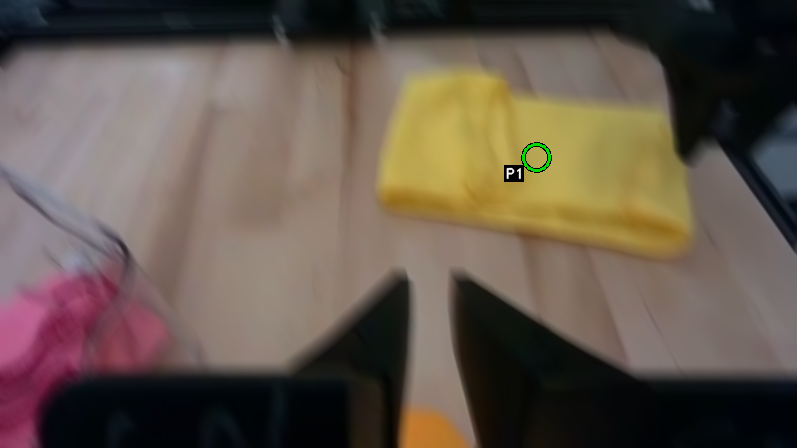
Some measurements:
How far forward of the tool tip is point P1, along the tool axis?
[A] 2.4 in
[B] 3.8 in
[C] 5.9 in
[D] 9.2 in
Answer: D
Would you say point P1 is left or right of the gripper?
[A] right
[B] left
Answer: A
